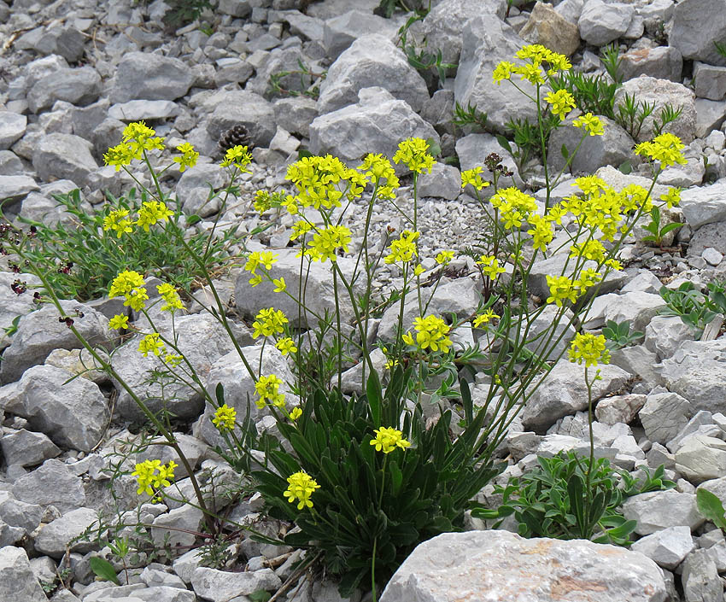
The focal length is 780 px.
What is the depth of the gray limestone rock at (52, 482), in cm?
309.8
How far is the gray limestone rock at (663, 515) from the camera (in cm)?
246.3
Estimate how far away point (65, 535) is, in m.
2.873
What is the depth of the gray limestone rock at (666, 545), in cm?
231.8
